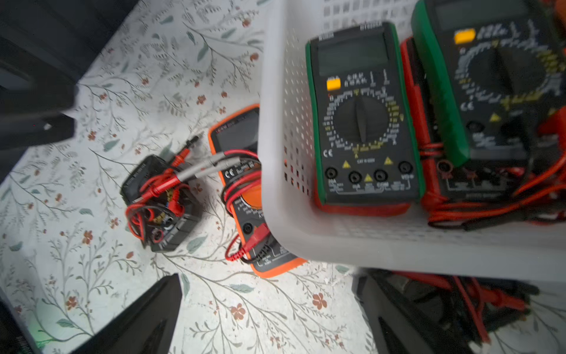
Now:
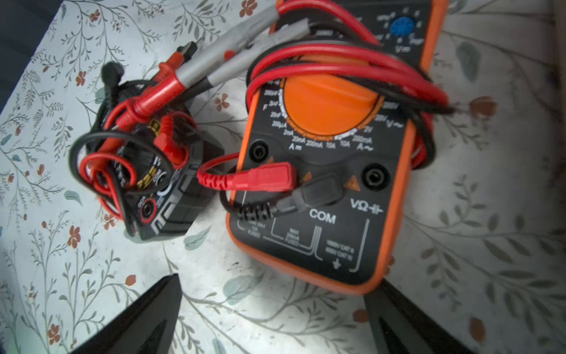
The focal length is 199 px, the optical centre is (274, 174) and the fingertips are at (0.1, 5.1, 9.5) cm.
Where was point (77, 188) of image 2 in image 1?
[90, 206]
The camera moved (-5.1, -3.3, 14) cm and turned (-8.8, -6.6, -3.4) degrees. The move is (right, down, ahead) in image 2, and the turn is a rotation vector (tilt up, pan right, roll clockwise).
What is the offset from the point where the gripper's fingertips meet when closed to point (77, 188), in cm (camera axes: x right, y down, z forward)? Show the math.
Match in image 1: (90, 206)
Lens distortion: small
Corrected for the turn = (90, 206) rotated by (8.8, 6.6, 3.4) degrees = (129, 164)
Disparity in x = 129 − 77 = 52 px
Pixels from centre = 129 − 274 = -145 px
Depth = (focal length × move right − pixels from centre × move ahead) / disparity = (199 × (-5.1) − (-145) × 14) / 52 = (-1014.9 − (-2030)) / 52 = 1015.1 / 52 = 19.5 cm
Right of the camera = (x − centre x) × depth / focal length = (77 − 274) × 19.5 / 199 = -19.3 cm
Down from the camera = (y − centre y) × depth / focal length = (188 − 174) × 19.5 / 199 = 1.4 cm
Offset = (right, down, depth) − fingertips = (-19.3, 1.4, 19.5) − (0.1, 5.1, 9.5) = (-19.4, -3.7, 10.0) cm
Would the fingertips close on that exact spot? no
